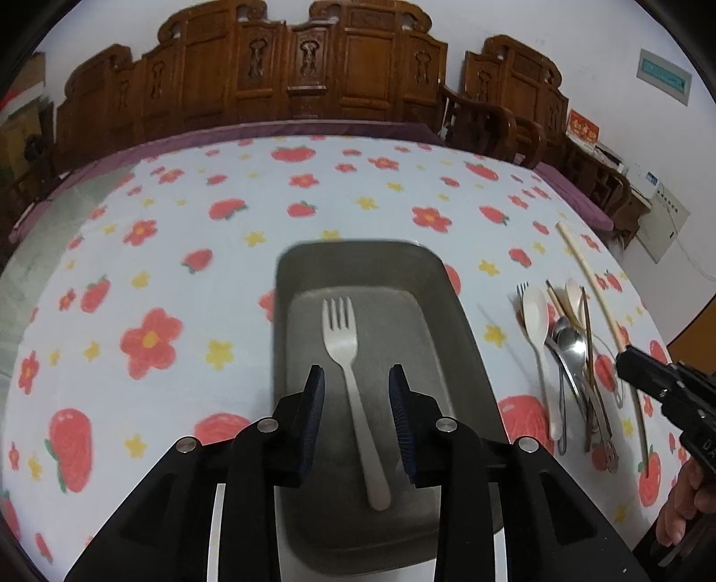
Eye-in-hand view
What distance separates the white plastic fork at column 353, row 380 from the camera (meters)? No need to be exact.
approx. 0.19 m
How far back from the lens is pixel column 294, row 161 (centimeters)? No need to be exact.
approx. 41 cm
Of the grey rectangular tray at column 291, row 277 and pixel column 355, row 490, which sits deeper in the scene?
the grey rectangular tray at column 291, row 277
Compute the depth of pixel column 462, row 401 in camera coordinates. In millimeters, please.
approx. 173 mm
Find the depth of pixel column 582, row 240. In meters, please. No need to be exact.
approx. 0.40 m
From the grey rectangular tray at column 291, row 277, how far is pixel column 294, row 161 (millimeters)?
approx. 302 mm
